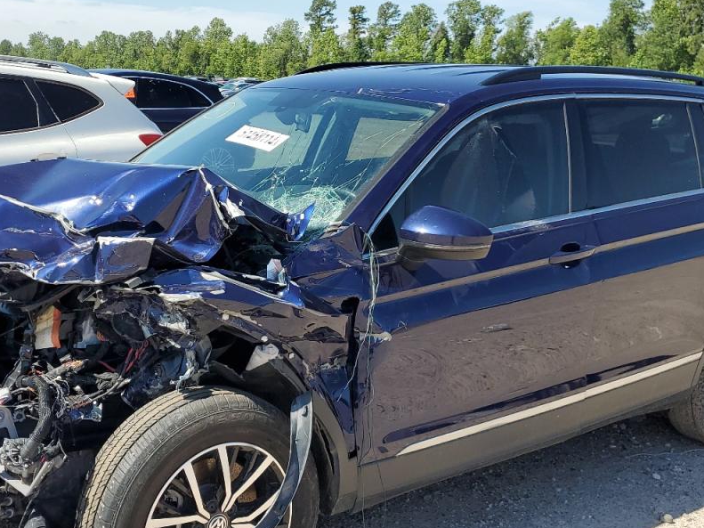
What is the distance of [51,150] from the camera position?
630 cm

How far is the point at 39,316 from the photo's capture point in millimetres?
2744

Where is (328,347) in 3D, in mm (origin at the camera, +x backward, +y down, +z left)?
(-2874, 284, 80)

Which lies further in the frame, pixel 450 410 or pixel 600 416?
pixel 600 416

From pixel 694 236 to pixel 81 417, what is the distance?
2.95 meters

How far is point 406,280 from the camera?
3.07 meters

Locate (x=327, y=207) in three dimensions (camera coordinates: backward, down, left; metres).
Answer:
(-3.15, -0.21, 0.09)

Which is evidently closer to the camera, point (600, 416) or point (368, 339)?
point (368, 339)

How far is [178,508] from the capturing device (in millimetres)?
2651

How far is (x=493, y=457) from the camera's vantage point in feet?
11.5

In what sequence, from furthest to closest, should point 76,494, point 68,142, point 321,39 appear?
point 321,39 → point 68,142 → point 76,494

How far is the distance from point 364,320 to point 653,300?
1644mm

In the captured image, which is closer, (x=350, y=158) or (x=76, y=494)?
(x=76, y=494)

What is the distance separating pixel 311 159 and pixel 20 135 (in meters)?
3.67

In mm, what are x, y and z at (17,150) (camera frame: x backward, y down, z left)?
(-6157, -847, 2500)

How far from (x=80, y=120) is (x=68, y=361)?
430 cm

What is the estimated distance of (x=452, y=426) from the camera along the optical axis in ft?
10.8

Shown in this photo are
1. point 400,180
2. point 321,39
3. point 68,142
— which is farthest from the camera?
point 321,39

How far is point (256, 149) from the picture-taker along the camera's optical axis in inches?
146

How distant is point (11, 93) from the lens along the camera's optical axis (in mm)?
6297

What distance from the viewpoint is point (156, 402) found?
8.72 feet

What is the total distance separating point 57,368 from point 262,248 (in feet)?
2.63

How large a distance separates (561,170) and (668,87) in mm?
1034
